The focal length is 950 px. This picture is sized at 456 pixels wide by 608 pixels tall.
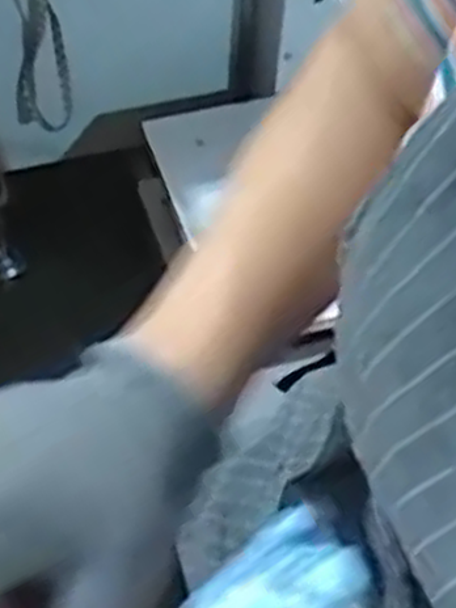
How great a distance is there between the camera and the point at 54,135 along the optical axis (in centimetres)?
111.0

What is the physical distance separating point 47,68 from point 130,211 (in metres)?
0.295

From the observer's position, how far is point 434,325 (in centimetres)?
25.8

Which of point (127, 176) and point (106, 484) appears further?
point (127, 176)

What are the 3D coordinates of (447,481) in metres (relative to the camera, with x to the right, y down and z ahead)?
(0.055, 0.045, 0.252)

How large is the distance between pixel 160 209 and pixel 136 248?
16.0cm

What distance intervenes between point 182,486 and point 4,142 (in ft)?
2.924

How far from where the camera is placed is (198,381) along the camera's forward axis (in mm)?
330

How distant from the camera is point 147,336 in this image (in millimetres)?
352

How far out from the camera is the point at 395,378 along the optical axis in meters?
0.265

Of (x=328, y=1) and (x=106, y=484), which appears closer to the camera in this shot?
(x=106, y=484)

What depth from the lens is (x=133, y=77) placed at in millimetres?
1070

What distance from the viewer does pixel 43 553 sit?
303 mm

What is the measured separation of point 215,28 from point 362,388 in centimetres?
88.1

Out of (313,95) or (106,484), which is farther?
(313,95)

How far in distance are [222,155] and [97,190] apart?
23.7 centimetres

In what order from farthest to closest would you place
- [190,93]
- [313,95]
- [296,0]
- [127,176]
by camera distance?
[127,176]
[190,93]
[296,0]
[313,95]

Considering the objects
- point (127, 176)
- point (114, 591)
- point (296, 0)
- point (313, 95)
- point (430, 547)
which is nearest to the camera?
point (430, 547)

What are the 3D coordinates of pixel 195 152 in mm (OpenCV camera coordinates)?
(-36, -171, 1071)

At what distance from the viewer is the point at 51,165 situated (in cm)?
118.4

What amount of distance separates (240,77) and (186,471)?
34.73 inches

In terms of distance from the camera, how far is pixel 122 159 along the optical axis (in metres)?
1.234

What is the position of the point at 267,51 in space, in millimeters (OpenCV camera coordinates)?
(45, -283, 1064)
